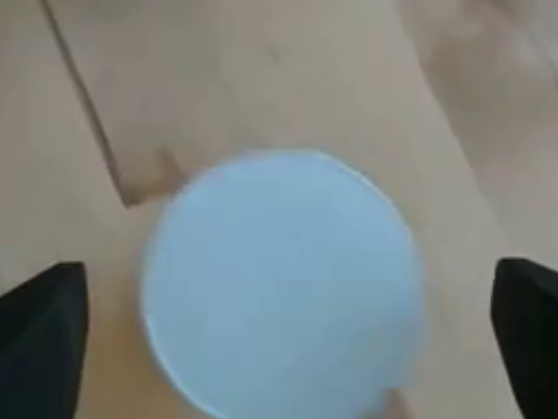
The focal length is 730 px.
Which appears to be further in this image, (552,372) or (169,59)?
(169,59)

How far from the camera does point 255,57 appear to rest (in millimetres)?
190

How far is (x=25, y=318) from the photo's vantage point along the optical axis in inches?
3.26

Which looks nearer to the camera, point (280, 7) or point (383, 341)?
point (383, 341)

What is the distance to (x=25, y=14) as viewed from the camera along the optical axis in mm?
178

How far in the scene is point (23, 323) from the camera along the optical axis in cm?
8.2

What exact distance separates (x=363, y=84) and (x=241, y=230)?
93 millimetres

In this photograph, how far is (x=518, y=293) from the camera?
10.3 centimetres

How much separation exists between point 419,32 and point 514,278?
114 mm

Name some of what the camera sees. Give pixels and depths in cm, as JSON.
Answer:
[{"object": "white cap", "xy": [282, 291], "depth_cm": 11.5}]

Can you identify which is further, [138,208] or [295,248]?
[138,208]

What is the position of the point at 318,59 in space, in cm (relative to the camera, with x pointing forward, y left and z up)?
(19.4, -1.0, 4.0)

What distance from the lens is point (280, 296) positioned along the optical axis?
0.115 m

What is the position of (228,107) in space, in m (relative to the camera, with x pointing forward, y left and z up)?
(0.187, 0.013, 0.026)

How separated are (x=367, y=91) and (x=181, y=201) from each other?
0.096 metres

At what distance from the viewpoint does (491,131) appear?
0.202m

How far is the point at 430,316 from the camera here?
0.622 ft
